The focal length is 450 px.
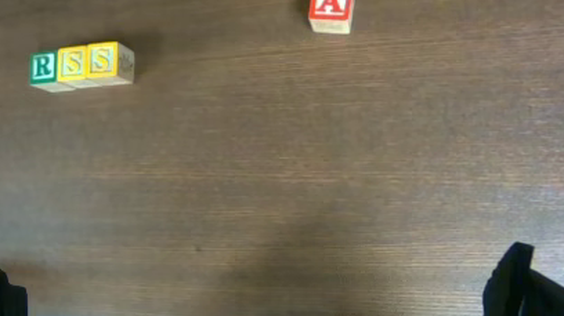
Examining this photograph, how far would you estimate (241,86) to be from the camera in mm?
380

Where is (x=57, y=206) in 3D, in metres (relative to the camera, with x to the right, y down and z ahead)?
(-0.211, 0.046, 0.402)

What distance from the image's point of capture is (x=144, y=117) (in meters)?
0.393

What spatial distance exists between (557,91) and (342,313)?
22.5cm

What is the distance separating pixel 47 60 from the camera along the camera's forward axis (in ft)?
1.246

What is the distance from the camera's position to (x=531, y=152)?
1.116ft

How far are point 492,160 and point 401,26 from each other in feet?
0.399

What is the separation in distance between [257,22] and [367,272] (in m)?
0.222

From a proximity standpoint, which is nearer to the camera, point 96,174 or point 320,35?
point 320,35

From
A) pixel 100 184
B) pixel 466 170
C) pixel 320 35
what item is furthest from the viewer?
pixel 100 184

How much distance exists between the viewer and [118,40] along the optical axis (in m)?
0.403

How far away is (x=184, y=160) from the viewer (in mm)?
384

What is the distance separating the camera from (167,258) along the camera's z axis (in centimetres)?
38.0

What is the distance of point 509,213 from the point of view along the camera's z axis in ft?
1.114

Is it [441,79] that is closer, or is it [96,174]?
[441,79]

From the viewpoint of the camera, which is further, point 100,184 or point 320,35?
point 100,184

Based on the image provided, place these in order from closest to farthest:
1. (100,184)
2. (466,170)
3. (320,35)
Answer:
(466,170)
(320,35)
(100,184)

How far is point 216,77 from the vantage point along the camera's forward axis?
38.4 centimetres

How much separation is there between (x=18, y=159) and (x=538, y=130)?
44.6cm

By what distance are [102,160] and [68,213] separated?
0.195 ft

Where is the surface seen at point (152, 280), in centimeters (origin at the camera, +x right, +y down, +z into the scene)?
(-11.2, 10.6, 38.1)

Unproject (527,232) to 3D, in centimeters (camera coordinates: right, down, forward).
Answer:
(17.0, 5.2, 33.7)

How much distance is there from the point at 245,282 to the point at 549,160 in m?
0.241
